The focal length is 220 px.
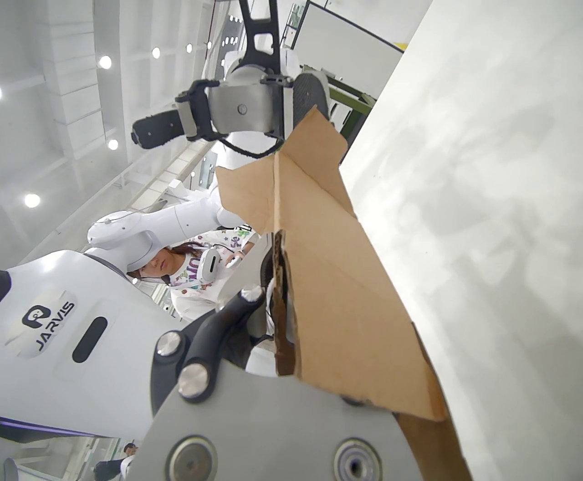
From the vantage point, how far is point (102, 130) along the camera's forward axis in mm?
4124

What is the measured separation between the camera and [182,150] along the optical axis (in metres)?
6.112

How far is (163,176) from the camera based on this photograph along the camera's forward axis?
5.548 metres

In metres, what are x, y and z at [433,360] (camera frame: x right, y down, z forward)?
(0.150, 0.140, 0.211)

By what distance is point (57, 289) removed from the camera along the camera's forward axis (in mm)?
305

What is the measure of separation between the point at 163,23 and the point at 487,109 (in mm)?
6373

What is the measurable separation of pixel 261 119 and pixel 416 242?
24.2 centimetres

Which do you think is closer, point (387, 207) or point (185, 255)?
point (387, 207)

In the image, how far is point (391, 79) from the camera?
18.18 inches

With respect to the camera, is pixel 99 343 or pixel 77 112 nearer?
pixel 99 343

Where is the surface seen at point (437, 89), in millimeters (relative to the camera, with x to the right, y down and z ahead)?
(225, -204, 313)

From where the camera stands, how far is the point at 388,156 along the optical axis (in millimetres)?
400

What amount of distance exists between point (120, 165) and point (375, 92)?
5.415m

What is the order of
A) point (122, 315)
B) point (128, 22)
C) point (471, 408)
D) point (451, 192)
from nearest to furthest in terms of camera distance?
1. point (471, 408)
2. point (451, 192)
3. point (122, 315)
4. point (128, 22)

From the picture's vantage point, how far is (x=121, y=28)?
11.586 ft

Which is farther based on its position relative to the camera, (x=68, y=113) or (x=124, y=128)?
(x=124, y=128)

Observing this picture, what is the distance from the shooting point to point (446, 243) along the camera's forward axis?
238mm

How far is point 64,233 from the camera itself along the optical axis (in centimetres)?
376.4

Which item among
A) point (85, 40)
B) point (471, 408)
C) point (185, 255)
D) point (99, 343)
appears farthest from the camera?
point (85, 40)

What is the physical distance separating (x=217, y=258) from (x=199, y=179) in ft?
18.419

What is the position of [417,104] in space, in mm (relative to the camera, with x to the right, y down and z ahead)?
(216, -200, 352)

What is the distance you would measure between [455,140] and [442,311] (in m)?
0.207

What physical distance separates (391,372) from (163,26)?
6.504 m
